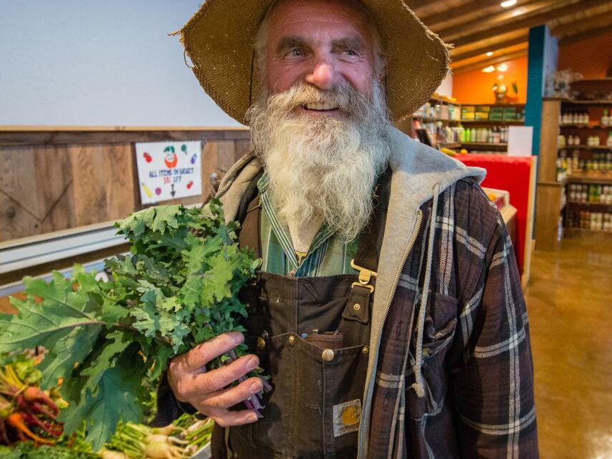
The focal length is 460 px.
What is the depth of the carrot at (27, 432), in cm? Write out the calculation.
Edges: (12, 413), (49, 444)
Real span ≈ 16.3 cm
Span in pixels = √((49 − 12)² + (444 − 413)²) = 48 px
Distance = focal length × real span / span in pixels = 460 × 16.3 / 48 = 156.2 cm
